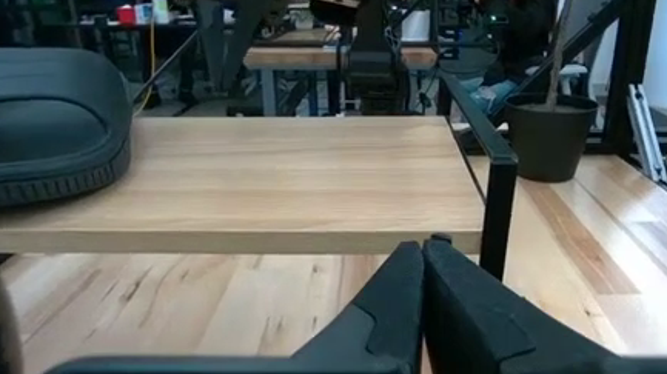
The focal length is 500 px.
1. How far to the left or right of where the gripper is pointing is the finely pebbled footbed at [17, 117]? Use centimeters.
left 18.5 centimeters
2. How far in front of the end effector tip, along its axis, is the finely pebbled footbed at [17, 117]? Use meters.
around 0.135 meters
